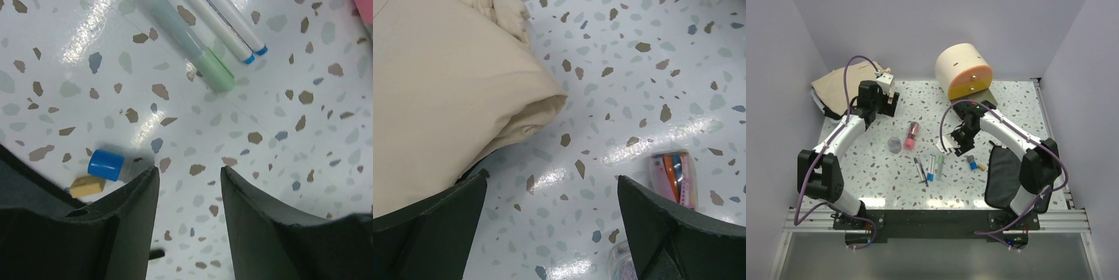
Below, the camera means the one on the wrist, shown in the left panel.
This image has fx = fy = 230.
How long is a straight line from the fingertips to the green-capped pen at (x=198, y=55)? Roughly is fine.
124 mm
